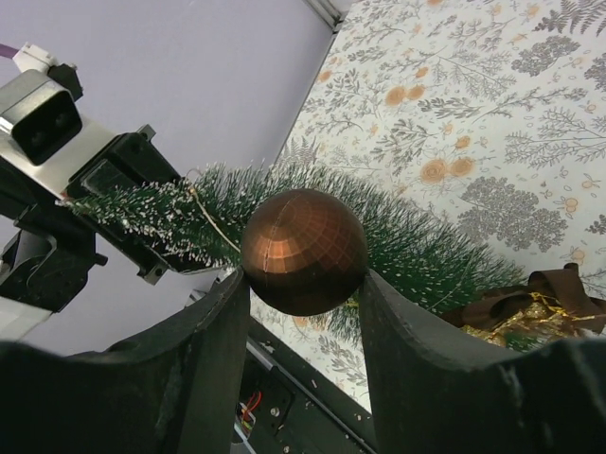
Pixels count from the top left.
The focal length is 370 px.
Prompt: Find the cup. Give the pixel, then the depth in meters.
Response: No cup in view

Prompt: Locate a copper ball ornament and estimate the distance from the camera (meters).
Response: 303,251, 0.12 m

